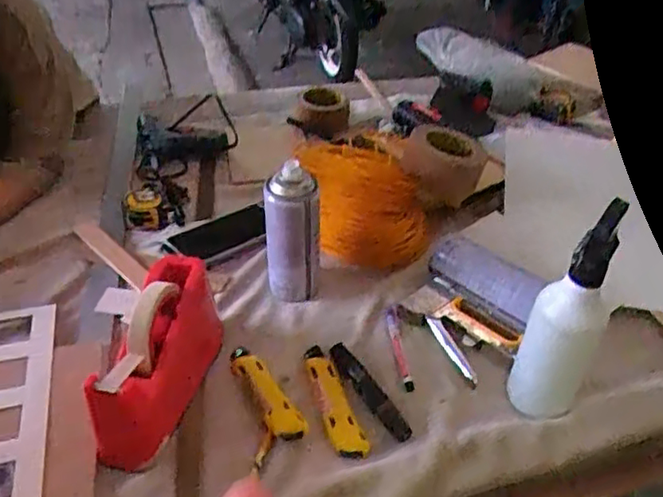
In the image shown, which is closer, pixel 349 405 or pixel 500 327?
pixel 349 405

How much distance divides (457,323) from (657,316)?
24.9 centimetres

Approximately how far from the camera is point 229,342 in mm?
745

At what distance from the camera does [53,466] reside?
59.4 cm

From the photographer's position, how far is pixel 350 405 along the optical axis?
25.98 inches

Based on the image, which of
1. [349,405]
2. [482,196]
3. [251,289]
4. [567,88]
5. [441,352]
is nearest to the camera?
[349,405]

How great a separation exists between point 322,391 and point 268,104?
2.160 feet

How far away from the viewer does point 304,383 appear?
2.251 feet

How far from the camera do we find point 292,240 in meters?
0.743

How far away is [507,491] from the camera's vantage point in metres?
0.623

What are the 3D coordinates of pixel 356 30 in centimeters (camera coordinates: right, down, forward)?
(11.2, -97.5, 282.4)

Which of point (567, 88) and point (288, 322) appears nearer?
point (288, 322)

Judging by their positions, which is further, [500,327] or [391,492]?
[500,327]

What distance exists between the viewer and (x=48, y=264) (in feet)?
2.788

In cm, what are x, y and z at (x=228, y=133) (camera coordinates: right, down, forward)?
(-17.2, -19.2, 105.1)

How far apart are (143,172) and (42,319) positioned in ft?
0.978

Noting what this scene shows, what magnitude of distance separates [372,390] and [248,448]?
142mm

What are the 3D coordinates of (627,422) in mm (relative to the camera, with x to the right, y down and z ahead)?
(308, 181, 657)

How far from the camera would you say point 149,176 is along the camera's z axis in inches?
38.59

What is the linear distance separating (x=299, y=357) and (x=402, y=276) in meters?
0.186

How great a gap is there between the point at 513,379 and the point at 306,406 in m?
0.221

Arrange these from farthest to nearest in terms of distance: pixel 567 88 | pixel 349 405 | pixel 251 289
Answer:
pixel 567 88, pixel 251 289, pixel 349 405

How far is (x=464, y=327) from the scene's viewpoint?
75.7cm
